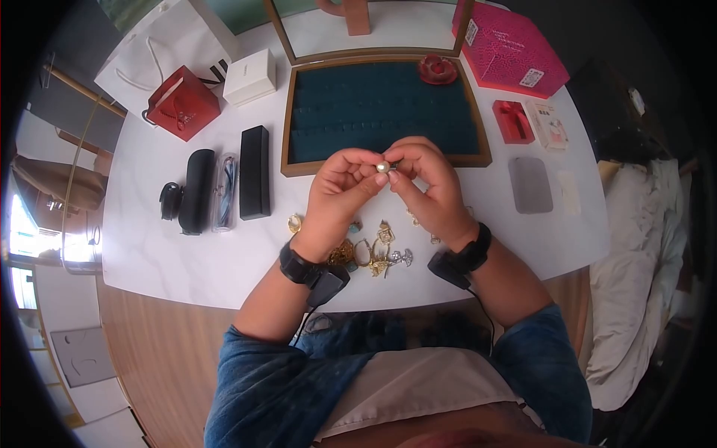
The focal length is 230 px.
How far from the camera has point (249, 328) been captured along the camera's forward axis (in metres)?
0.29

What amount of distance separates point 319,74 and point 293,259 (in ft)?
1.19

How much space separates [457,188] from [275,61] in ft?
1.60

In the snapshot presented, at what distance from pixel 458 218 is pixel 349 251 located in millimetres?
169

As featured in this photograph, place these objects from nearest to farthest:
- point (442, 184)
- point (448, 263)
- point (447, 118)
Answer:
point (442, 184), point (448, 263), point (447, 118)

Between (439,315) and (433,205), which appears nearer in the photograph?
(433,205)

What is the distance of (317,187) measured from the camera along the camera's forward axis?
26.9 centimetres

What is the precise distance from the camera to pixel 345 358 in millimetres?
283

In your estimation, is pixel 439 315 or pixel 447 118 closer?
pixel 447 118

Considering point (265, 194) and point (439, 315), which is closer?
point (265, 194)

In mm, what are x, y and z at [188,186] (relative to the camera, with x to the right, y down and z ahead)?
(-340, -75, 366)

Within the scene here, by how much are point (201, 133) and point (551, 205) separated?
2.497 feet

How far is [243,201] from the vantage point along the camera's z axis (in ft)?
1.17

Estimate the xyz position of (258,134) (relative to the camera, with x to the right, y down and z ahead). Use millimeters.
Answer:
(-183, -166, 374)

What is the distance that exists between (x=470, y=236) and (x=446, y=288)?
0.373 feet

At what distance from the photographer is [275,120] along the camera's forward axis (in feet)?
1.35

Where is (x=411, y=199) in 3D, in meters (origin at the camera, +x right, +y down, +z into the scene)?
(0.061, -0.028, 0.255)

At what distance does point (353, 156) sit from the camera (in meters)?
0.26

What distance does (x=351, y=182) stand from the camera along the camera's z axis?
0.970ft

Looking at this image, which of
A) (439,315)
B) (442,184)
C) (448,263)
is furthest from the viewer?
(439,315)

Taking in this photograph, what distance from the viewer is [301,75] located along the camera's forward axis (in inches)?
15.44

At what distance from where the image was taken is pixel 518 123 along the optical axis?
0.33 m

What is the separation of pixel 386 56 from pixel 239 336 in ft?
1.85
